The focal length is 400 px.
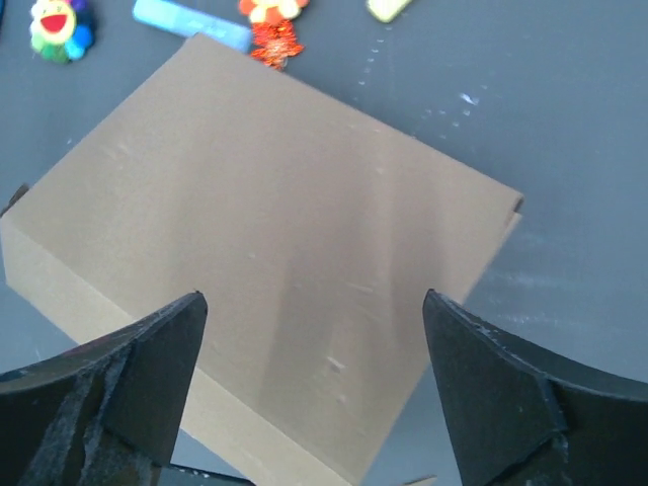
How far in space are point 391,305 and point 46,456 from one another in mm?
171

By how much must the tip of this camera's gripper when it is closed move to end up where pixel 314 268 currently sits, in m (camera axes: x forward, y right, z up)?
(0.072, -0.002, 0.008)

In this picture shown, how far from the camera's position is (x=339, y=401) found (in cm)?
19.3

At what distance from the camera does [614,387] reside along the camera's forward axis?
0.068 meters

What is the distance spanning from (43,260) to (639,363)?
0.382 meters

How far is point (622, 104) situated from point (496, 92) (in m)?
0.083

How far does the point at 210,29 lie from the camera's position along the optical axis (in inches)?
13.43

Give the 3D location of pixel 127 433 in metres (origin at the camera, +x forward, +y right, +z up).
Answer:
(0.088, -0.044, -0.042)

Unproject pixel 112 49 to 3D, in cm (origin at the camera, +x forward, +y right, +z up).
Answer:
(38.2, -20.6, 19.2)

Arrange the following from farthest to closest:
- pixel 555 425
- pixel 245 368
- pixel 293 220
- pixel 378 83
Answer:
pixel 378 83 > pixel 293 220 > pixel 245 368 > pixel 555 425

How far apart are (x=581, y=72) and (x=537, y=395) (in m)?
0.296

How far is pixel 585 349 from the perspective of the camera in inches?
10.62

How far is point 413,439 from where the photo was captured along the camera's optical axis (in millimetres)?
293

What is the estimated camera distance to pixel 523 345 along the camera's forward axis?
95mm

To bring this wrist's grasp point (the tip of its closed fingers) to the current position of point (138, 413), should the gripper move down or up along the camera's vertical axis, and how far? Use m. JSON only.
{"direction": "down", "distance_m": 0.020}

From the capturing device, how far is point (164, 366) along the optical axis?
0.109 m

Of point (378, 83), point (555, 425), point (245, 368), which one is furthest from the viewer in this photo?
point (378, 83)

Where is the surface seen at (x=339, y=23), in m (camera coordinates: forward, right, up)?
(0.328, 0.013, 0.185)

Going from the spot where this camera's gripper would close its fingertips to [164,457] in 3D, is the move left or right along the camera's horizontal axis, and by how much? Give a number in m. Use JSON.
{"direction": "left", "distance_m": 0.041}

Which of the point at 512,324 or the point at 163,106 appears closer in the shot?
the point at 163,106

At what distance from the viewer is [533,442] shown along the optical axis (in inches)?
2.94

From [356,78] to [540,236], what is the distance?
18.6 cm

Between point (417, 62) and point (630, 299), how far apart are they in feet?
0.752

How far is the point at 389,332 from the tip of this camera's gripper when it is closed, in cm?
7.3

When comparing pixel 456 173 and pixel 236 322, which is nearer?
pixel 236 322

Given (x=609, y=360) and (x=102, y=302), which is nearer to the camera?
(x=102, y=302)

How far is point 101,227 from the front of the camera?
228 millimetres
